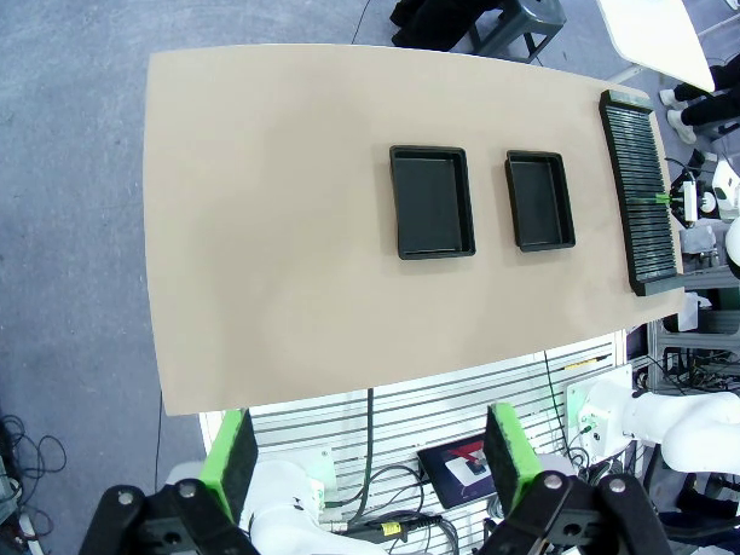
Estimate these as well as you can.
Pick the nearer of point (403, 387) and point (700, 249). Pretty sure it's point (403, 387).
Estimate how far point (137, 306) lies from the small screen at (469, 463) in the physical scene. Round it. Straight line: 1.2m.
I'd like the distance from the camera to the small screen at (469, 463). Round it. I'd estimate 0.8m.
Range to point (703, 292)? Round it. It's about 1.9m away.
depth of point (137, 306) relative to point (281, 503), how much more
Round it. 0.8m, approximately.
